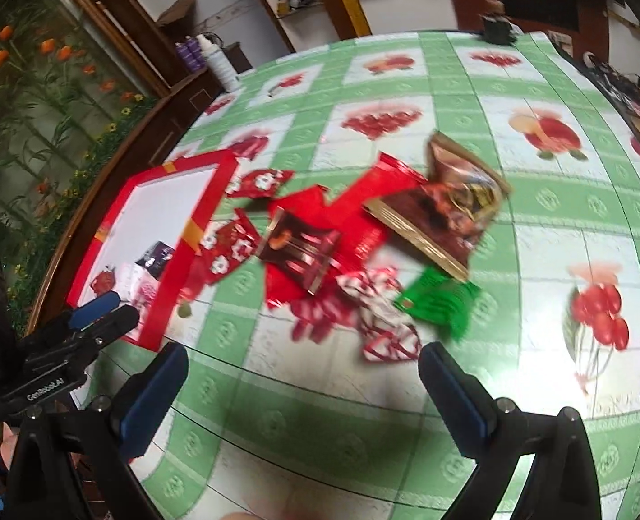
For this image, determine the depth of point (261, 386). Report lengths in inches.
approximately 7.3 in
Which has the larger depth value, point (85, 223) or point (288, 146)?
point (85, 223)
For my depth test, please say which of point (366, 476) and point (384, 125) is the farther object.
point (384, 125)
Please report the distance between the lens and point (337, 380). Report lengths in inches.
approximately 6.7 in
